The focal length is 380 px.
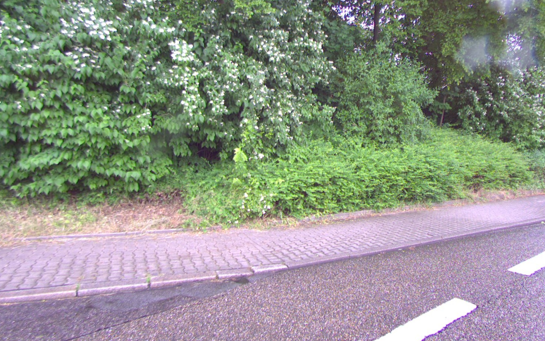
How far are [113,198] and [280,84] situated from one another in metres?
4.46

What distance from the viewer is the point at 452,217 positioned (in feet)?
25.3

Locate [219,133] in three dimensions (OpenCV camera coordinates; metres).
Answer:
(-0.98, -0.66, 6.96)

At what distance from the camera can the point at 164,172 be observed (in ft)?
22.8

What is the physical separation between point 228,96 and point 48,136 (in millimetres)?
2986

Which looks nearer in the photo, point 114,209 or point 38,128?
point 38,128

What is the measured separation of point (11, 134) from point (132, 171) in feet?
6.09

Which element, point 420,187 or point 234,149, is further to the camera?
point 420,187

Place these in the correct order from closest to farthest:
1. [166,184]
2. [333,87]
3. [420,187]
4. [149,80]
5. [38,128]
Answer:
1. [38,128]
2. [149,80]
3. [166,184]
4. [420,187]
5. [333,87]

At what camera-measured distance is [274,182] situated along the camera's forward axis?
691cm

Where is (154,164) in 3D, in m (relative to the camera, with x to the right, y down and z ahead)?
(-2.15, -0.11, 6.94)

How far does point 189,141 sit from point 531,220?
281 inches

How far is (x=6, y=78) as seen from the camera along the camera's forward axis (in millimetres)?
5415

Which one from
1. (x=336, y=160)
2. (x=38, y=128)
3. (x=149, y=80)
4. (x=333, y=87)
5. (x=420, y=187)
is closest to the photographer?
(x=38, y=128)

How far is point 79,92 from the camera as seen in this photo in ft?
19.4

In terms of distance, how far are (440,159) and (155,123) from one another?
6.55 m

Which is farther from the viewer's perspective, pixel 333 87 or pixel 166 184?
pixel 333 87

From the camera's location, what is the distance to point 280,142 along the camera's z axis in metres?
7.83

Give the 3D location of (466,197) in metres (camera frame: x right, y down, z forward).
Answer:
(5.07, 0.67, 9.73)

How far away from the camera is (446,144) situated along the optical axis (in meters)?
9.96

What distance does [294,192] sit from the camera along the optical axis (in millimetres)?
7237

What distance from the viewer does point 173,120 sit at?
663cm

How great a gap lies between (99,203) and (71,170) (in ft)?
2.36
